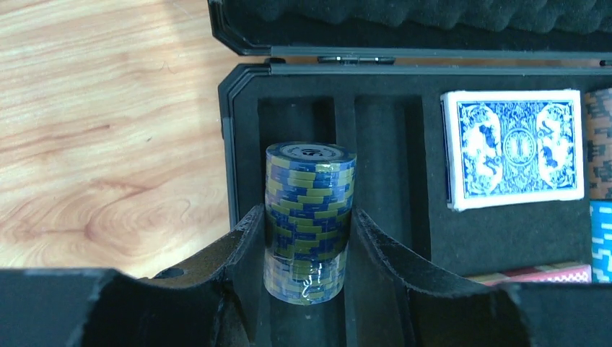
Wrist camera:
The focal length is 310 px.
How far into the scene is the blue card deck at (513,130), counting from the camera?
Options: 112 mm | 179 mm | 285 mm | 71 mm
179 mm

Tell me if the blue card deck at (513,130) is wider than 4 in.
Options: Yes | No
No

